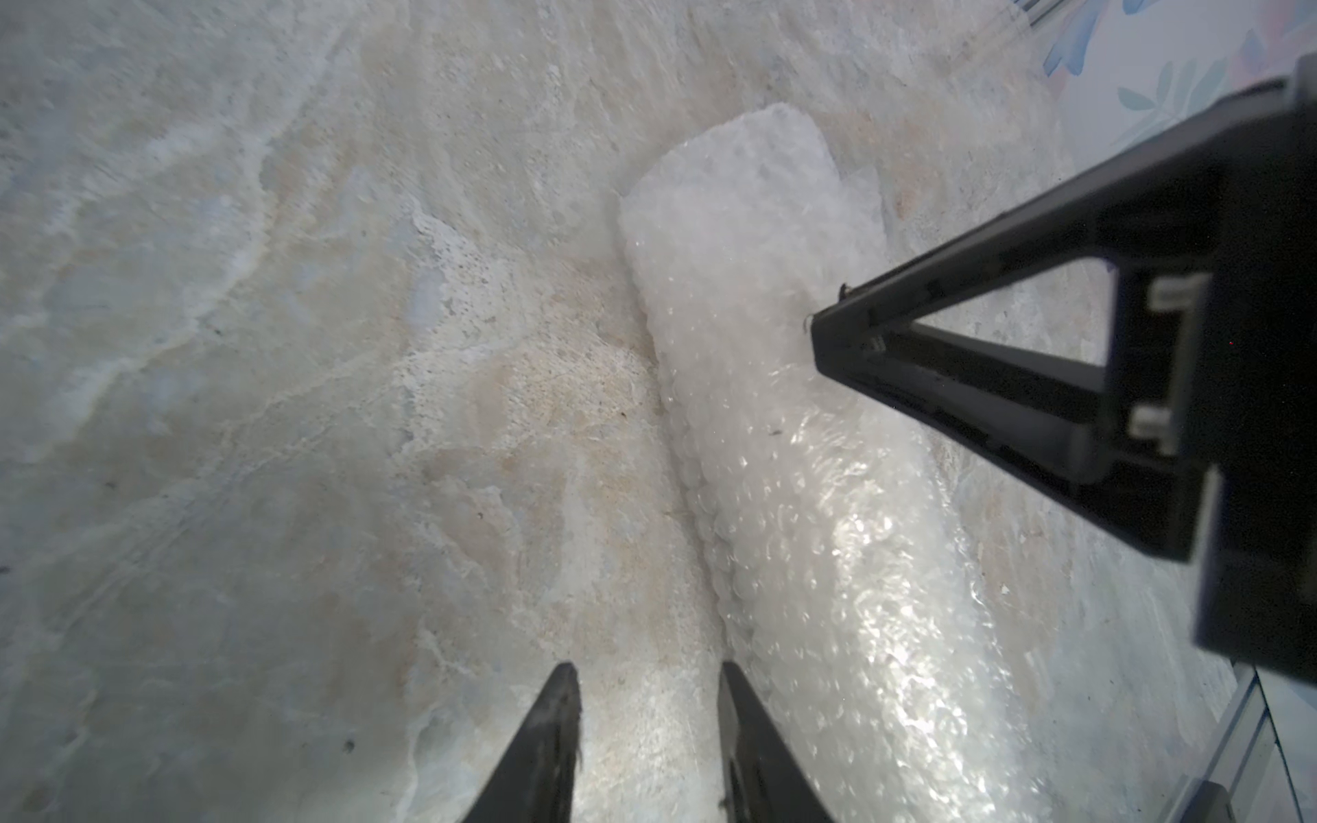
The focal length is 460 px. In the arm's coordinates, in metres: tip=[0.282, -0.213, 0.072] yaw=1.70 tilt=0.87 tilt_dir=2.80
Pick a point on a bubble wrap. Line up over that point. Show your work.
Bubble wrap: pixel (889, 638)
Going straight down, the gripper lands at: (558, 638)
Error right in the image: about 0.077 m
Error up in the image: about 0.002 m
Image right, in the arm's axes = (cos(yaw), sin(yaw)) = (cos(1.70), sin(1.70)) = (-0.129, 0.992)
Image up, in the arm's axes = (-sin(yaw), cos(yaw)) = (-0.992, -0.129)
Move = error right * image right + error up * image up = 0.077 * (-0.129, 0.992) + 0.002 * (-0.992, -0.129) = (-0.012, 0.076) m
New position = tip + move = (0.282, -0.213) + (-0.012, 0.076) = (0.270, -0.137) m
Length of the move = sqrt((-0.012)^2 + 0.076^2) = 0.077 m
Lined up to begin with (within 0.02 m)? 0.077 >= 0.02, so no
